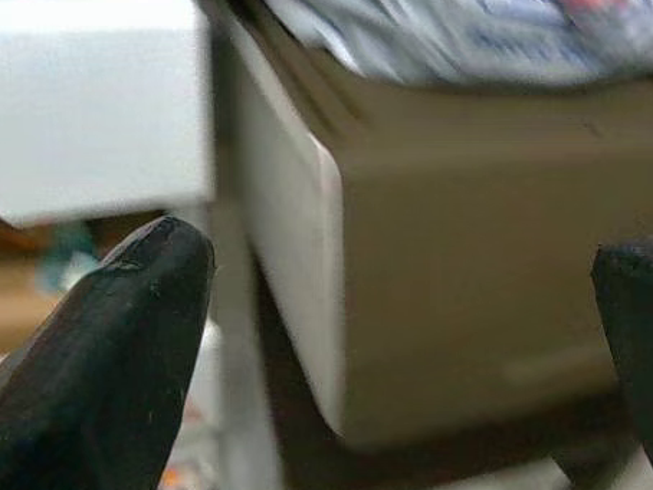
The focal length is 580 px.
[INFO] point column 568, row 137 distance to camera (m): 0.345
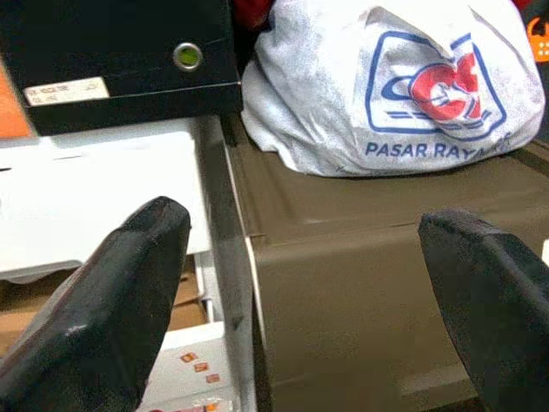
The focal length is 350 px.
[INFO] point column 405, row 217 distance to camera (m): 0.309
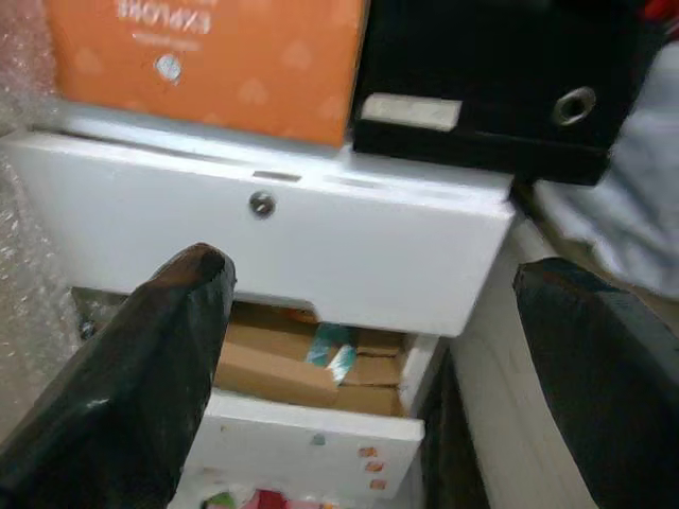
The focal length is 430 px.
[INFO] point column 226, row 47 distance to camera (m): 0.286
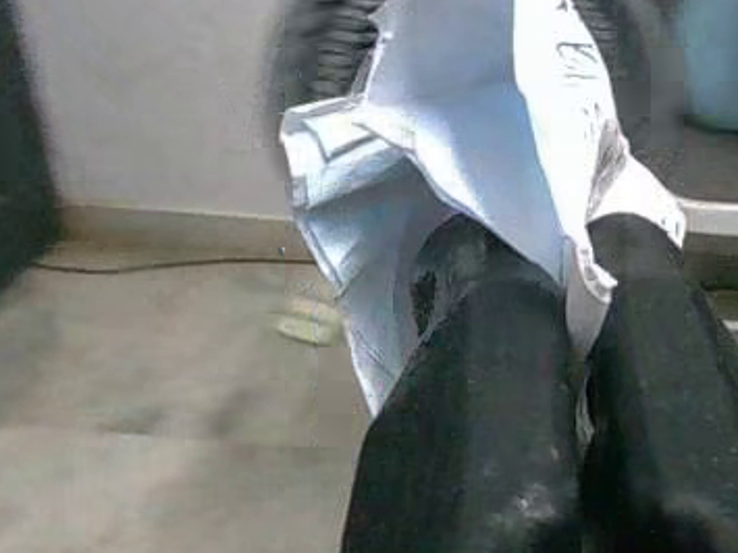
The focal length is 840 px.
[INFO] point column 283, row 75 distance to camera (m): 0.541
